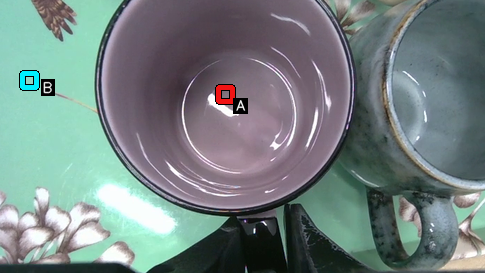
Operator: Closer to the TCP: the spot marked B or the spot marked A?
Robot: spot marked A
